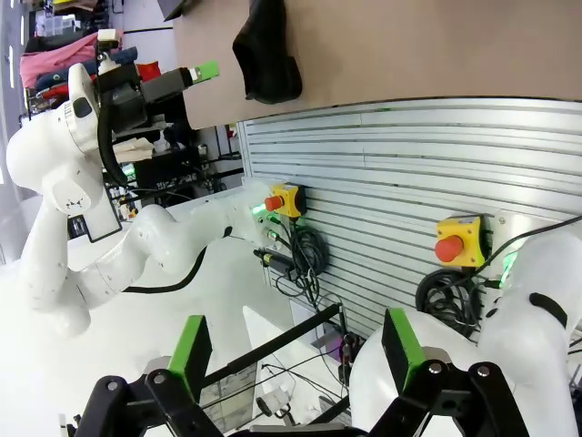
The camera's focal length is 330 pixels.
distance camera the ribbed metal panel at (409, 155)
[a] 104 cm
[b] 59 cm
b
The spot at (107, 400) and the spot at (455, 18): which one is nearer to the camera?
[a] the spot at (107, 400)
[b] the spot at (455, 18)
a
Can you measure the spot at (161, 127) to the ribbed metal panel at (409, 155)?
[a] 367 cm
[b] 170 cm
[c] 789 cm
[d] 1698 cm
b
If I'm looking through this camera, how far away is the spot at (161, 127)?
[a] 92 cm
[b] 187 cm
b
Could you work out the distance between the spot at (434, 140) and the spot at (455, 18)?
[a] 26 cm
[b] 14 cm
a
